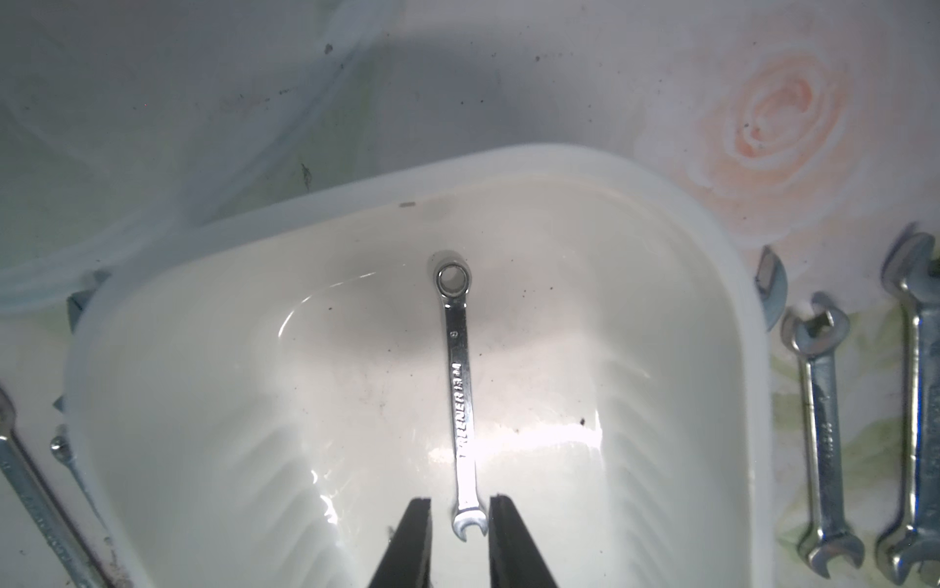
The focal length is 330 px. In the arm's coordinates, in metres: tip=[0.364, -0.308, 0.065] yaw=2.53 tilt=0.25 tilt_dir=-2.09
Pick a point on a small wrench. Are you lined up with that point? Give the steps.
Small wrench: at (830, 540)
Going straight down, the gripper lands at: (464, 407)
Error right in the picture ≈ 0.168 m
Error up in the picture ≈ -0.060 m
Picture right, in the arm's axes = (cos(yaw), sin(yaw)) = (cos(2.53), sin(2.53)) = (-0.819, 0.574)
Picture up, in the arm's axes = (-sin(yaw), cos(yaw)) = (-0.574, -0.819)
Move = error right × picture right + error up × picture up = 0.168 × (-0.819, 0.574) + (-0.060) × (-0.574, -0.819) = (-0.103, 0.146) m
New position = tip + move = (0.364, -0.308) + (-0.103, 0.146) = (0.261, -0.162) m
Distance to move = √((-0.103)² + 0.146²) = 0.179 m
Lined up (within 0.02 m)? 0.179 ≥ 0.02, so no
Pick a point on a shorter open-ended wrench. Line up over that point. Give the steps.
Shorter open-ended wrench: at (76, 562)
Going straight down, the gripper lands at: (464, 407)
Error right in the picture ≈ -0.207 m
Error up in the picture ≈ -0.089 m
Picture right, in the arm's axes = (cos(yaw), sin(yaw)) = (cos(2.53), sin(2.53)) = (-0.819, 0.574)
Picture up, in the arm's axes = (-sin(yaw), cos(yaw)) = (-0.574, -0.819)
Move = error right × picture right + error up × picture up = -0.207 × (-0.819, 0.574) + (-0.089) × (-0.574, -0.819) = (0.221, -0.046) m
New position = tip + move = (0.364, -0.308) + (0.221, -0.046) = (0.585, -0.354) m
Distance to move = √(0.221² + (-0.046)²) = 0.226 m
Already lined up (within 0.02 m)? 0.226 ≥ 0.02, so no
